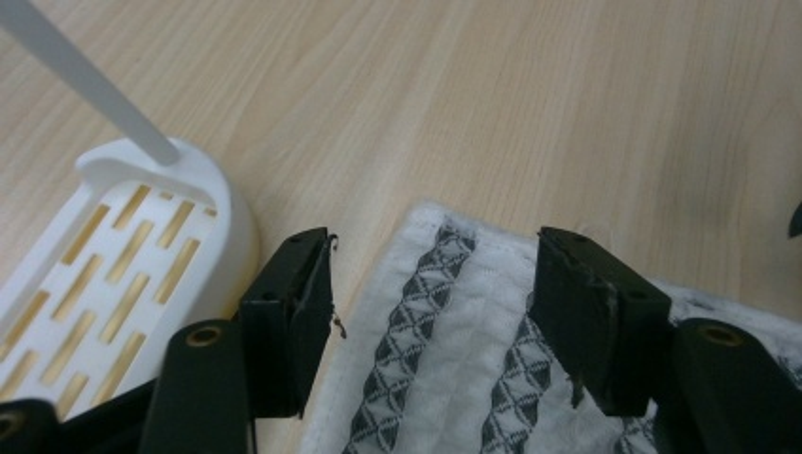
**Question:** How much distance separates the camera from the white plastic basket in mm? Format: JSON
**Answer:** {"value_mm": 132}

